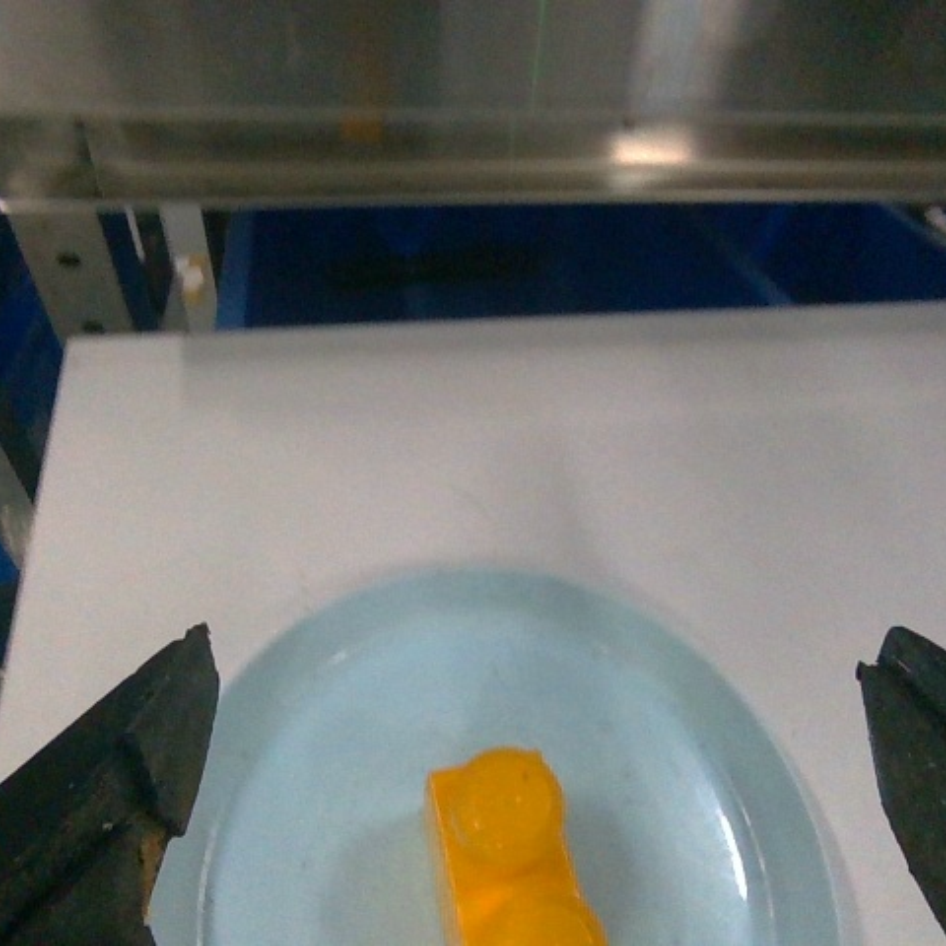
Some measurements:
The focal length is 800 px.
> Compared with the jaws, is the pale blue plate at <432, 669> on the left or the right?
left
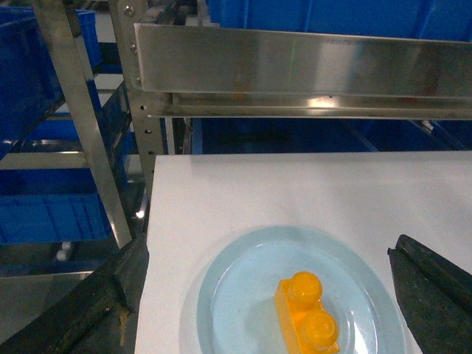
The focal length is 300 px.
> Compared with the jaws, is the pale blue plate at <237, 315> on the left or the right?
left
